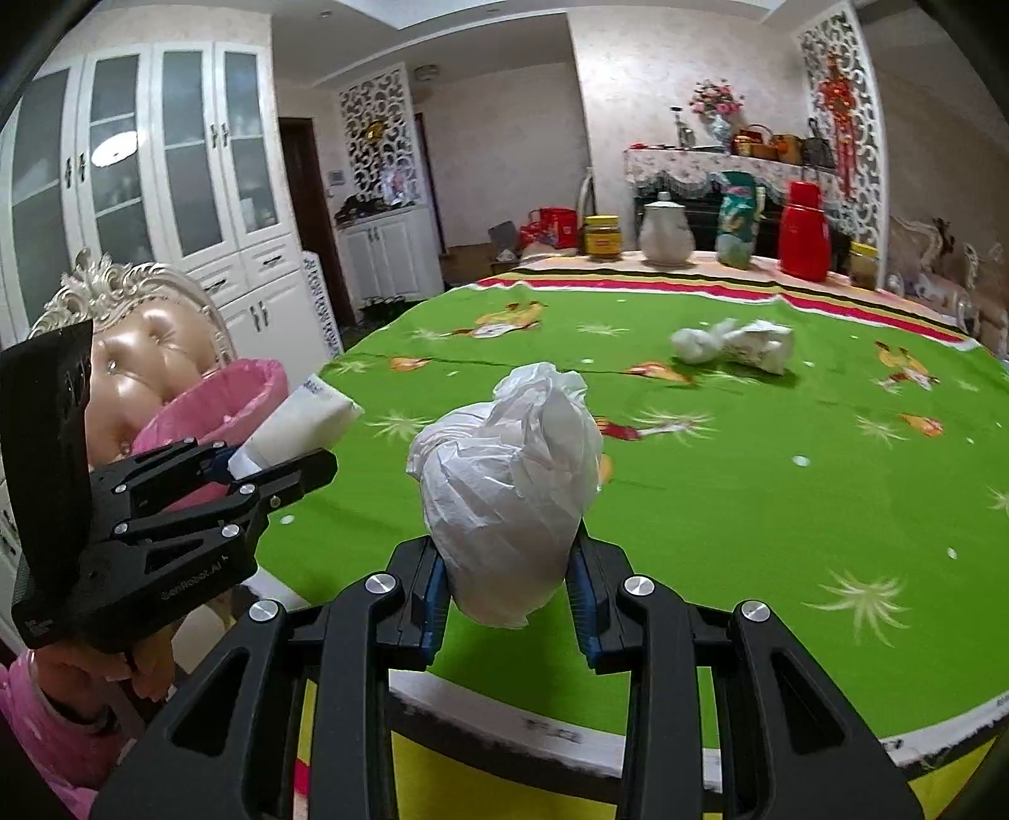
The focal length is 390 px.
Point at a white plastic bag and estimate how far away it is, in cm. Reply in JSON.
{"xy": [506, 471], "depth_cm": 9.5}
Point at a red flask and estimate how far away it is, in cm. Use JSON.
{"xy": [804, 240], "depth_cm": 62.0}
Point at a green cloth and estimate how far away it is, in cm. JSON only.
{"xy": [716, 513], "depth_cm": 21.0}
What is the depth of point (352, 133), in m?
2.76
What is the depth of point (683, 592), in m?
0.17
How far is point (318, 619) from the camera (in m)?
0.07
